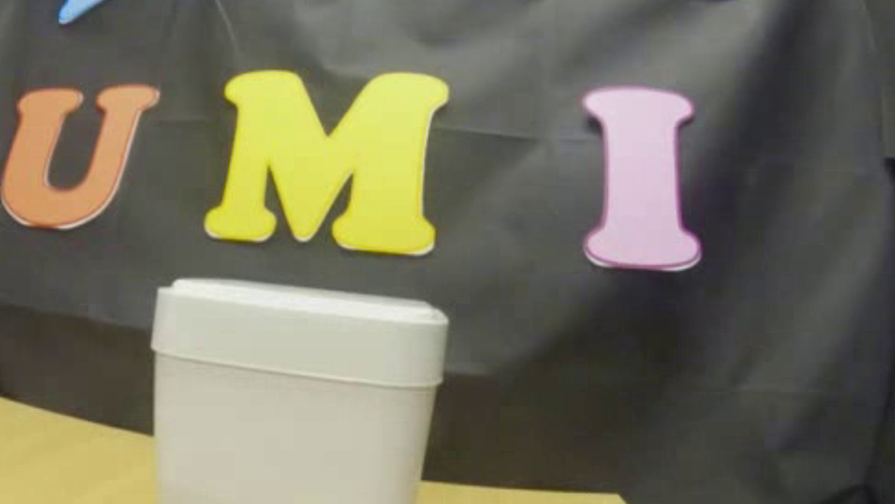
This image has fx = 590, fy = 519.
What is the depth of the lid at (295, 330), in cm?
37.7
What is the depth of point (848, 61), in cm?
65.2
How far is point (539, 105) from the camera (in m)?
0.784
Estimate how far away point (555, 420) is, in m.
0.782
